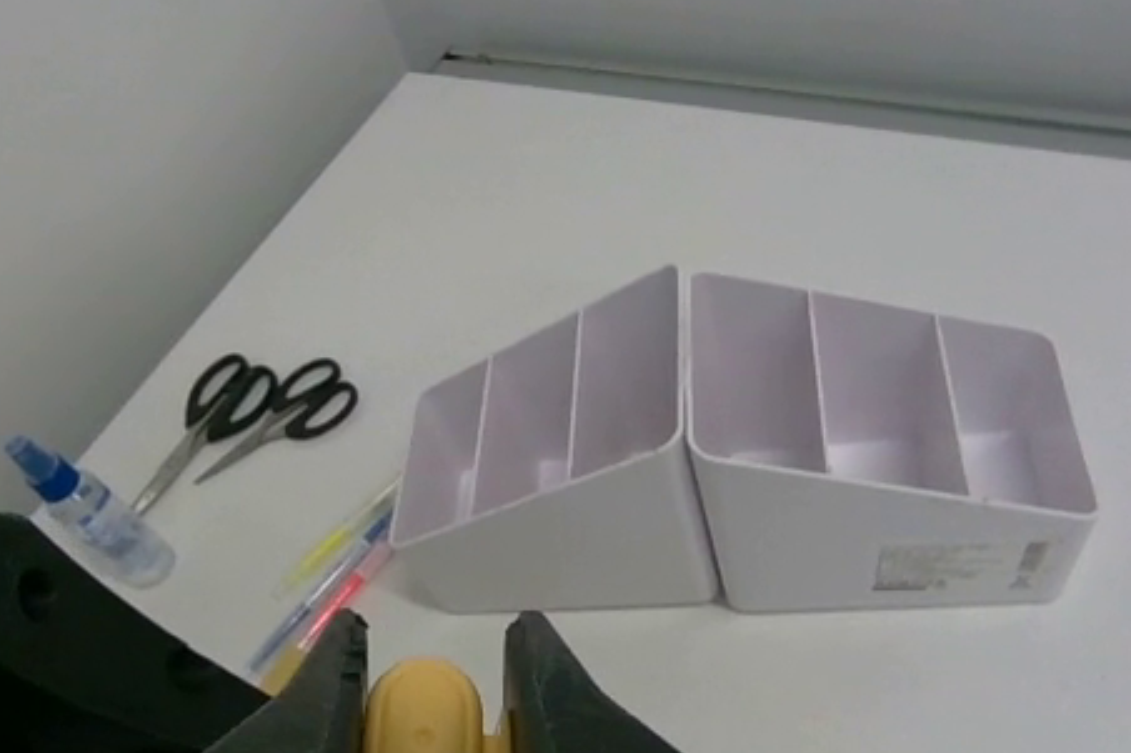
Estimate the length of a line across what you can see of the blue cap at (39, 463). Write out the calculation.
Physical span ≈ 4.0 cm
Opposite edges: (14, 438), (69, 493)
Span in the image = sqrt((69 - 14)^2 + (493 - 438)^2) = 78 px
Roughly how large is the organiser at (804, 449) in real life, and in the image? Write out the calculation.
Physical span ≈ 29.0 cm
Opposite edges: (411, 439), (1077, 439)
Span in the image = 1077 - 411 = 666 px
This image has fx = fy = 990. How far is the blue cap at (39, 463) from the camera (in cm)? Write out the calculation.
Depth = focal length * physical span / span in the image = 990 * 4.0 / 78 = 50.8 cm
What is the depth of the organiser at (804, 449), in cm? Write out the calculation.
Depth = focal length * physical span / span in the image = 990 * 29.0 / 666 = 43.1 cm
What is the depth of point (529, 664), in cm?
11.9
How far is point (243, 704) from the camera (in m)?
0.17
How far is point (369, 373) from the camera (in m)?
0.62
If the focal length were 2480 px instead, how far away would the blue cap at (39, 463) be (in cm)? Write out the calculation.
Depth = focal length * physical span / span in the image = 2480 * 4.0 / 78 = 127.2 cm
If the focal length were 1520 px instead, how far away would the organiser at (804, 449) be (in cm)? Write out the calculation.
Depth = focal length * physical span / span in the image = 1520 * 29.0 / 666 = 66.2 cm
